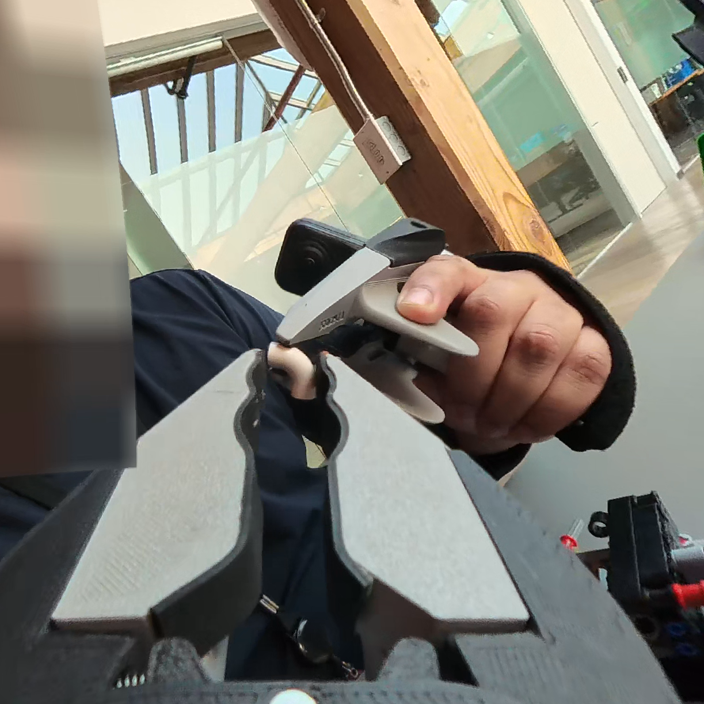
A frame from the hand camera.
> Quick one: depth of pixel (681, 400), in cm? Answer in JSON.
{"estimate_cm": 32.5}
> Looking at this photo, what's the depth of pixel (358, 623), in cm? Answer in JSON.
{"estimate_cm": 6.9}
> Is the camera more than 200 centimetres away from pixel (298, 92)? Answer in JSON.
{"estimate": true}
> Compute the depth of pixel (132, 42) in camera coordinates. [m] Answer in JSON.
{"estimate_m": 2.219}
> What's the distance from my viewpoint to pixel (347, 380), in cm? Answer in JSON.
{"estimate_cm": 11.8}
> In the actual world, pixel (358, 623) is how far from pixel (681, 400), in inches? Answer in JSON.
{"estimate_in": 12.9}
